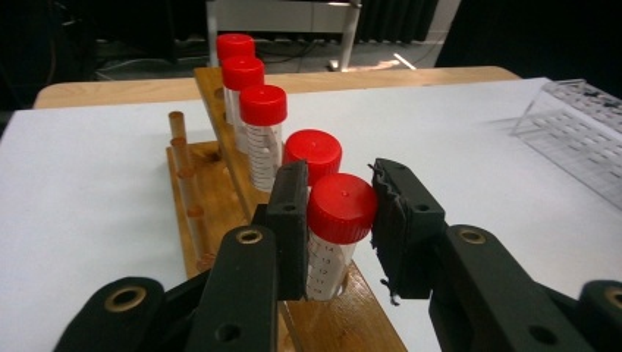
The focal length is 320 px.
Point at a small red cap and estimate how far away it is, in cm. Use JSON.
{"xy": [261, 99], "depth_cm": 13.4}
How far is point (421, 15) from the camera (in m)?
2.359
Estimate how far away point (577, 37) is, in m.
1.038
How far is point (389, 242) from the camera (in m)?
0.081
